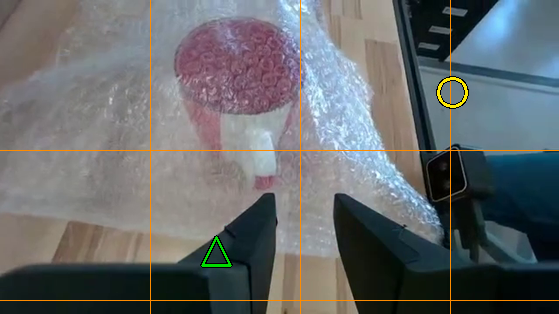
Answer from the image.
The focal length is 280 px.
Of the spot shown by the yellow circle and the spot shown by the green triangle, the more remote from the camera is the spot shown by the yellow circle.
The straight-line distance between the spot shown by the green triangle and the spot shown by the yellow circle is 167 cm.
